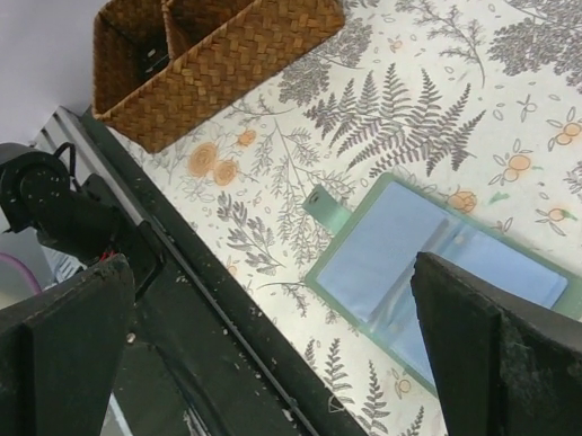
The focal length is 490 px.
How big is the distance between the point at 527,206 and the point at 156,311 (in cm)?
31.8

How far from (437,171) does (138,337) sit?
0.297 m

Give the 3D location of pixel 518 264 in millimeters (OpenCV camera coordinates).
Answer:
(133, 27, 292)

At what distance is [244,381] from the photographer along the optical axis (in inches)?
14.59

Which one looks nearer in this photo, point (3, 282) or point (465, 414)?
point (465, 414)

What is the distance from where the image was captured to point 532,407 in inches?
3.24

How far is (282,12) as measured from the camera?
42.4 cm

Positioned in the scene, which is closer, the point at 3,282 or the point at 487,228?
the point at 487,228

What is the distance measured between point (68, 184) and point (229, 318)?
0.199m

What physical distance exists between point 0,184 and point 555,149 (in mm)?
423

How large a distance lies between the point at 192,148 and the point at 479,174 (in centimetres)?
29.5

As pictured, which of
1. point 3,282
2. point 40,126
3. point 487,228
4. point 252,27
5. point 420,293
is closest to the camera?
point 420,293

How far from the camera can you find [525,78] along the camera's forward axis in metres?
0.340

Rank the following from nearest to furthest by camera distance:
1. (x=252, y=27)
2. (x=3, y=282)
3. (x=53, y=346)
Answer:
(x=53, y=346) → (x=252, y=27) → (x=3, y=282)

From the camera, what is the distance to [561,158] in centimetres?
30.8

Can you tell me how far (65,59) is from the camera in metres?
0.694

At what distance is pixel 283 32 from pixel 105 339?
0.378 metres

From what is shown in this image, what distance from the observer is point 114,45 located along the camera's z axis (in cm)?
58.7

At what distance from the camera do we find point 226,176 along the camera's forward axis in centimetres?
46.6

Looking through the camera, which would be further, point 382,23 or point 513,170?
point 382,23

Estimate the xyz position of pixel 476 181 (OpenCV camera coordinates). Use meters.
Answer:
(0.125, -0.025, 0.332)

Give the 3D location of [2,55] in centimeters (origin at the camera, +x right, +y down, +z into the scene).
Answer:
(-39.4, -22.2, 64.3)

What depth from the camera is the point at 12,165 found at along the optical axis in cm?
40.7
